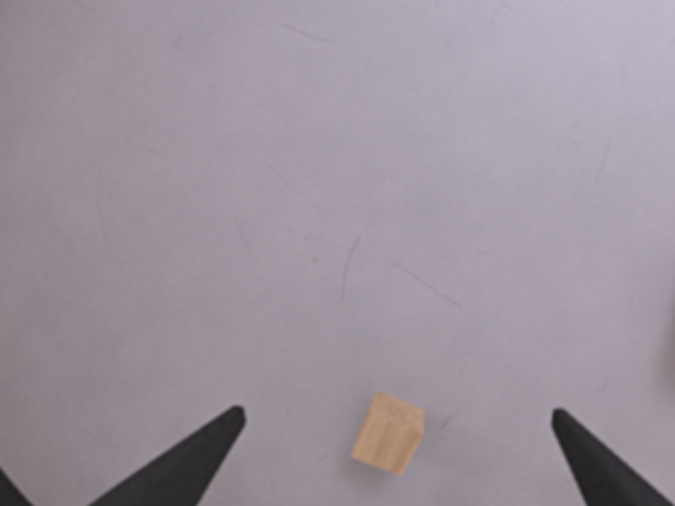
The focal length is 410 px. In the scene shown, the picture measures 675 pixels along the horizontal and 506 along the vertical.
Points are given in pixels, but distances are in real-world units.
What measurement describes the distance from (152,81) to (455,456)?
236 mm

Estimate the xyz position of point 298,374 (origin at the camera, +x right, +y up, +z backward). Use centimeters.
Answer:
(-1.9, -5.5, -18.3)

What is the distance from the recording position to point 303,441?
0.187m

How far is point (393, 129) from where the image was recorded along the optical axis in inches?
6.42

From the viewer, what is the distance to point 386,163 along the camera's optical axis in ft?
0.542

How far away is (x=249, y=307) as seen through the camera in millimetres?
185

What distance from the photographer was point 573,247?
0.151 meters

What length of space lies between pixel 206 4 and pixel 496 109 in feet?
0.488

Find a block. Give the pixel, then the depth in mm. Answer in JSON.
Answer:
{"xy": [389, 434], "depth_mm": 153}

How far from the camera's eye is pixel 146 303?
0.650 feet

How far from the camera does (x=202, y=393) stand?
0.197 metres

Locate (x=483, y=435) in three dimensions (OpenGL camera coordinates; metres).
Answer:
(0.064, -0.084, -0.168)

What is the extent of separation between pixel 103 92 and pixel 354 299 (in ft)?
0.579

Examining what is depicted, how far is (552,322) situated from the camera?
0.156 meters
